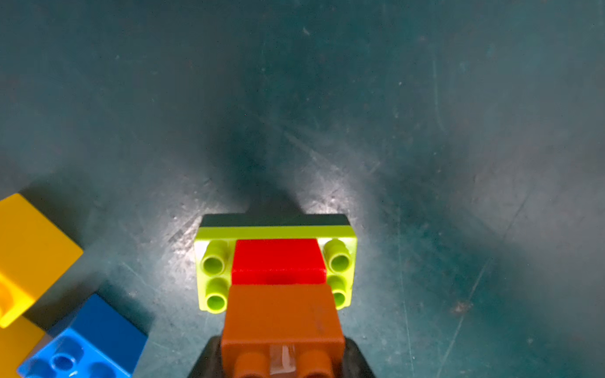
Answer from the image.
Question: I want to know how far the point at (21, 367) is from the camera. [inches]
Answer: I'd estimate 4.1 in.

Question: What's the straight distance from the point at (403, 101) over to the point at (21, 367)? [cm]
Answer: Estimated: 17.1 cm.

